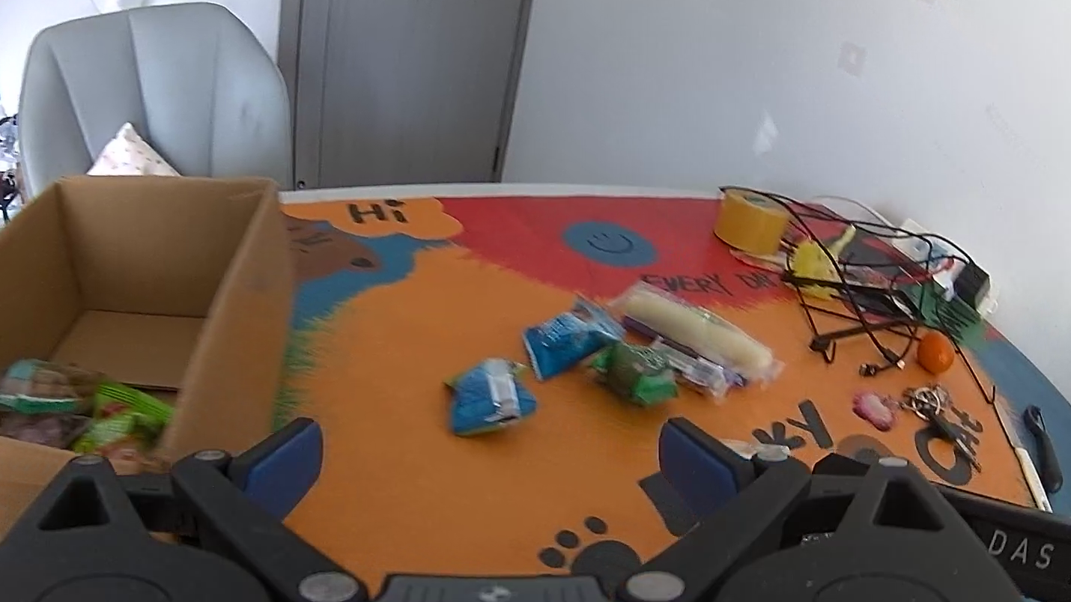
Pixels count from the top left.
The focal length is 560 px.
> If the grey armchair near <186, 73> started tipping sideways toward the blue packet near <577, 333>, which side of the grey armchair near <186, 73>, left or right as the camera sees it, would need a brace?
right
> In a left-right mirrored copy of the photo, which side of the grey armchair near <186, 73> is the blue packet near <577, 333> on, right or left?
left
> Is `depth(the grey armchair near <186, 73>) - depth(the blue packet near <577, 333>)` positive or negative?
positive
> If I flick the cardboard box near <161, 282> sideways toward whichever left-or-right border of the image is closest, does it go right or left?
left
